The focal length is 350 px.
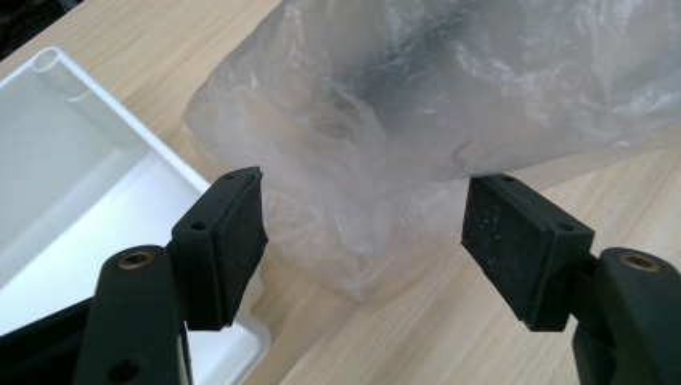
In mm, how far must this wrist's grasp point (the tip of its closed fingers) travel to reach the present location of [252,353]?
104

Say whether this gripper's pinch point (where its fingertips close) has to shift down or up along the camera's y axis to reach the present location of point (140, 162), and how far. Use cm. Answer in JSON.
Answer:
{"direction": "up", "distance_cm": 2.9}

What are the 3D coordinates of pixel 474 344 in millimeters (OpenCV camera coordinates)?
(68, 77, 174)

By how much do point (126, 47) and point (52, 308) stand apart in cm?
23.9

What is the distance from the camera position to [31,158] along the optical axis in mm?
230

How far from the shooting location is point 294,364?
18.5 centimetres

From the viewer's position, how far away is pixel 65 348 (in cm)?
6.1

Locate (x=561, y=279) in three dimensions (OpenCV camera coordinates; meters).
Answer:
(0.048, 0.019, 0.074)

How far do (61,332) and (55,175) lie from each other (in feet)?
0.794

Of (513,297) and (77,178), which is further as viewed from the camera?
(77,178)

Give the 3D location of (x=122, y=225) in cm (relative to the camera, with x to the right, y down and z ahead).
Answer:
(-15.1, 2.4, 24.2)

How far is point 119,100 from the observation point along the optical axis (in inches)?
11.78

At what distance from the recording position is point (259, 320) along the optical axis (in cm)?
19.9

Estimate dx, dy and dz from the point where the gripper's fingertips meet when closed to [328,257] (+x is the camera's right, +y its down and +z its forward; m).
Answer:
(-0.017, 0.030, 0.082)

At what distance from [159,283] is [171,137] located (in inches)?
9.25

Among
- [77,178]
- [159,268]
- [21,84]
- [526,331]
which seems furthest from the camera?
[77,178]

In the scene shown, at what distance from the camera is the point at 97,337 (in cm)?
5.3

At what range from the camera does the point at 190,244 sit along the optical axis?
0.238 feet

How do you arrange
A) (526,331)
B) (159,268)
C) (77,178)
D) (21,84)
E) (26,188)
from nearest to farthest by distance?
1. (159,268)
2. (526,331)
3. (21,84)
4. (26,188)
5. (77,178)

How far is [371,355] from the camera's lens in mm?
180

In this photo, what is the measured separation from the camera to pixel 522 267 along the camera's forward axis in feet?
0.264

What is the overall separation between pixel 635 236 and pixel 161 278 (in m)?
0.222

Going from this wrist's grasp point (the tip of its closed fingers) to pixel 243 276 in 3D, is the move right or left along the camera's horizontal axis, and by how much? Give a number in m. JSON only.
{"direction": "left", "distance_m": 0.035}

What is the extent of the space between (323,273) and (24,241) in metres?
0.223

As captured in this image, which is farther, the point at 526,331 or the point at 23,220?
the point at 23,220

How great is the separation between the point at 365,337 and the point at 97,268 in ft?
0.603

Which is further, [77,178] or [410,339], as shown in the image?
[77,178]
